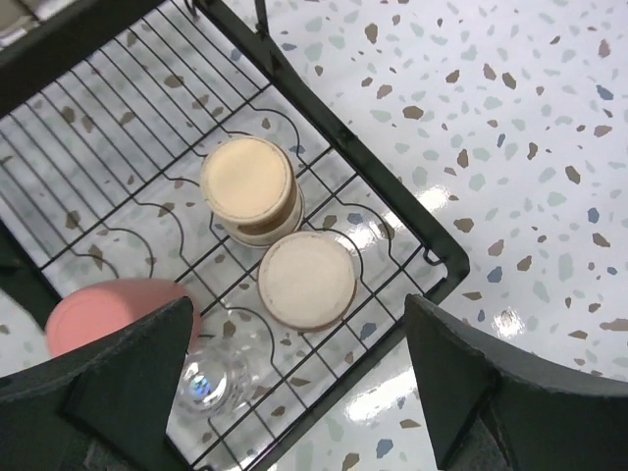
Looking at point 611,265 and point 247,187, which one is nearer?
point 247,187

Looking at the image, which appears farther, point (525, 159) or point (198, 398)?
point (525, 159)

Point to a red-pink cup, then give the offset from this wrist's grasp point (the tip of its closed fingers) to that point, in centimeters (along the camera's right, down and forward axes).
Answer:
[108,309], offset (-11.9, 1.8, 7.9)

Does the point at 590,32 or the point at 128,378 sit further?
the point at 590,32

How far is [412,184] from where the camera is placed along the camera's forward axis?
0.383 metres

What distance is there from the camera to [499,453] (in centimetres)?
7.3

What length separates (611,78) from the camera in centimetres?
40.9

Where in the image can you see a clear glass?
(210, 378)

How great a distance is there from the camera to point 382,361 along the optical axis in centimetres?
35.1

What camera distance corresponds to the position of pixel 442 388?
105 mm

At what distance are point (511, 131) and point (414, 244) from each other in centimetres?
16.1

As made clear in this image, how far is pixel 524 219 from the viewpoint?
14.90 inches

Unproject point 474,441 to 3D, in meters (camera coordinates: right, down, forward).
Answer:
(0.034, 0.045, 0.085)

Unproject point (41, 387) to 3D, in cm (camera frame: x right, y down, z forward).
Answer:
(-5.2, 2.8, 7.1)

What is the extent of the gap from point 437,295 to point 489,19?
32.2 centimetres

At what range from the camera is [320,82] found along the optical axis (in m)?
0.402

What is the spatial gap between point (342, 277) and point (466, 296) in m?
0.169

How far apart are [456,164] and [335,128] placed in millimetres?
139

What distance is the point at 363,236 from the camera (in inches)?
14.64
